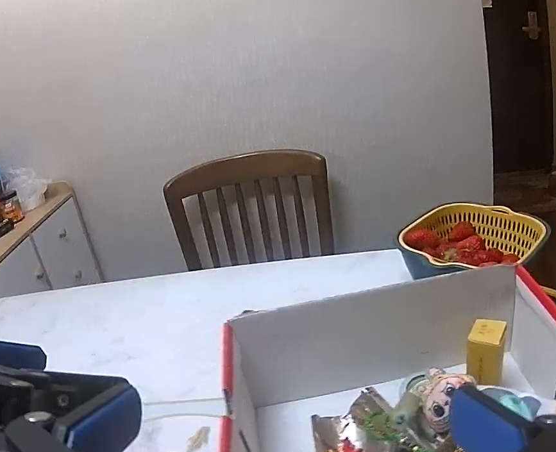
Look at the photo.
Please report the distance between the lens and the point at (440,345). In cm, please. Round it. Depth: 44cm.
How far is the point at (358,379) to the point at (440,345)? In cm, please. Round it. They're about 9cm apart.
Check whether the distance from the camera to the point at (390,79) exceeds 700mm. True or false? true
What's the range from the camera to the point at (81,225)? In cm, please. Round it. I'd estimate 144cm.
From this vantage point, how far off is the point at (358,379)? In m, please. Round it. Looks like 0.45m.
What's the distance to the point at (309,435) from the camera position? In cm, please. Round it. Close to 41cm.
